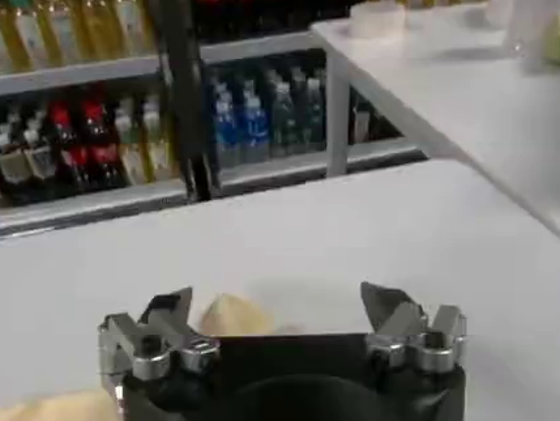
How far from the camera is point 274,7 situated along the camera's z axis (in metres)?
1.022

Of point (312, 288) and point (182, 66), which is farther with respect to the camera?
point (182, 66)

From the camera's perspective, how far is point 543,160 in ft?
1.321

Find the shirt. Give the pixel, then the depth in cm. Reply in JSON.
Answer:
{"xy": [231, 314], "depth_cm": 25.3}

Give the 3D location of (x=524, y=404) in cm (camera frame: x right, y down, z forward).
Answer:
(12.0, 9.6, 21.5)

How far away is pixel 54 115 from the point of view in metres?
1.027

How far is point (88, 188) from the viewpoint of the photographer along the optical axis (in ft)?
3.656

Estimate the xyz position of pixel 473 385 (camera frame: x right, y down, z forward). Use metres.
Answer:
(0.100, 0.090, 0.225)

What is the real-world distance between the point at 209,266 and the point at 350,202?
13.0cm

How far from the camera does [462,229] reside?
0.326 metres

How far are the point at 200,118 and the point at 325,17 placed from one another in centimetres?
39.7

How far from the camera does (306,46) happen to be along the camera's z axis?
1.046 m

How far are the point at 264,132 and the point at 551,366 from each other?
0.970 m

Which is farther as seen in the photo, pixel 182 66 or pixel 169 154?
pixel 169 154

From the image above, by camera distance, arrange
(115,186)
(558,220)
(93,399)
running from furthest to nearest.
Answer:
1. (115,186)
2. (558,220)
3. (93,399)

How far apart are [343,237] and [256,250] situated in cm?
6.6

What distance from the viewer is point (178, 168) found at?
3.772ft

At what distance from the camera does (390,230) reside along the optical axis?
0.328 meters
